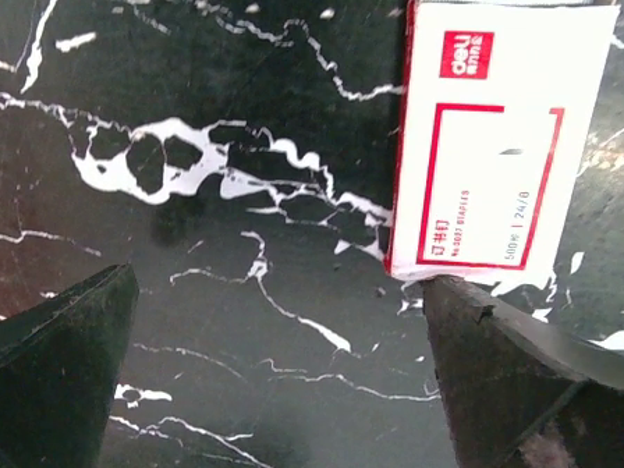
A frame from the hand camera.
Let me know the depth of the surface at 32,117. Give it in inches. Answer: approximately 6 in
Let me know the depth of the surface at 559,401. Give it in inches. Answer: approximately 3 in
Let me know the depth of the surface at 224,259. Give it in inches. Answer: approximately 6 in
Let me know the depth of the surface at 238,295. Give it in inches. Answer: approximately 6 in
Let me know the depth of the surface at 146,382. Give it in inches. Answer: approximately 7 in
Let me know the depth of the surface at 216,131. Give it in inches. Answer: approximately 5 in
